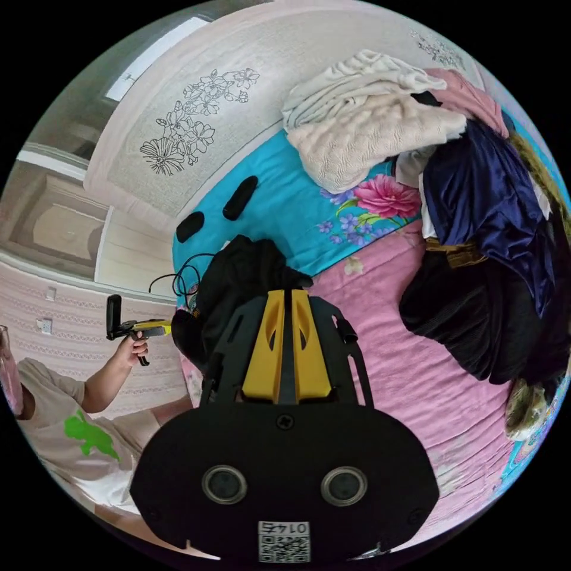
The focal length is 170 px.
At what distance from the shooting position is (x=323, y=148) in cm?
24.4

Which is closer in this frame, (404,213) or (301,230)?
(404,213)

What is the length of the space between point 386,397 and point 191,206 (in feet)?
3.146

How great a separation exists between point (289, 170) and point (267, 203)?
13.1 cm

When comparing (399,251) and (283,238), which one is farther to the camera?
(283,238)

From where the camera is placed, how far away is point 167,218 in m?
0.654

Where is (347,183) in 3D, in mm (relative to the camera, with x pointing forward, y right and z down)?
(308, 134, -240)

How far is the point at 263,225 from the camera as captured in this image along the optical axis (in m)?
0.464

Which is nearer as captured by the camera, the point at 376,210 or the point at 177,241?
the point at 376,210

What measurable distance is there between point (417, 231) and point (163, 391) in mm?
2089

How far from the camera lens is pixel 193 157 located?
18.02 inches

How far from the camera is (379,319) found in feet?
0.914

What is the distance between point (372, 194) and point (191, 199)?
0.726 meters

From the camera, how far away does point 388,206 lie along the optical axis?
1.004ft

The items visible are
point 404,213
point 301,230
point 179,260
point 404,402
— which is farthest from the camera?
point 179,260

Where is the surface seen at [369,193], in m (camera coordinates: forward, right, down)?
(0.329, 0.196, -0.237)

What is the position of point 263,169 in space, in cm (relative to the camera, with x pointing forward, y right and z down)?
(49.5, -8.1, -43.7)

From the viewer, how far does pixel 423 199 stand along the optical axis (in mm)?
207

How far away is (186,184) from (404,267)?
81.7cm

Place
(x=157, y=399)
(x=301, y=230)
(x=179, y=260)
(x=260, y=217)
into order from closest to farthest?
(x=301, y=230) → (x=260, y=217) → (x=179, y=260) → (x=157, y=399)

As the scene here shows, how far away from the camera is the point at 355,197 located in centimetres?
33.8

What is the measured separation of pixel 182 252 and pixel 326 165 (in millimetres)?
682

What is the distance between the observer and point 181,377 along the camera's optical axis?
4.763 feet
